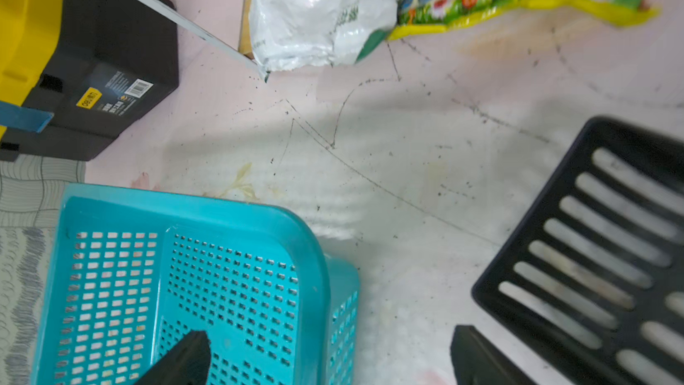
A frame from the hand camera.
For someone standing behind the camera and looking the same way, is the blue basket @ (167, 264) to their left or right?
Left.
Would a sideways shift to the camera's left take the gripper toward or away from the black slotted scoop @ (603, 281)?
Away from.
